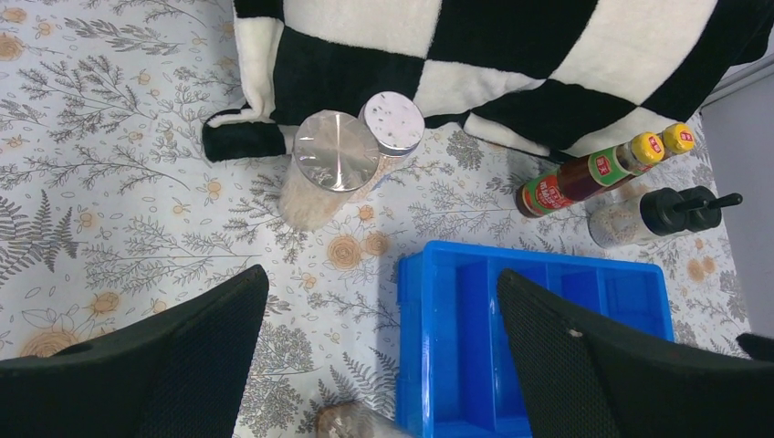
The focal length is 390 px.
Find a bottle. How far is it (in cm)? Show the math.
Pixel: (592, 172)
Edges: (519, 209), (659, 139)
Size in pixels = sqrt((659 - 519)**2 + (209 - 139)**2) = 157 px
Real size ~ 19.0 cm
Distance from the camera = focal length * real size / size in pixels = 390 * 19.0 / 157 = 47.2 cm
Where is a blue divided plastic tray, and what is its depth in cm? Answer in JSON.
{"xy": [460, 401], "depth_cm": 45.0}
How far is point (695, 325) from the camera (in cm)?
62.8
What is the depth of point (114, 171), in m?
0.387
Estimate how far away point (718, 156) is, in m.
0.799
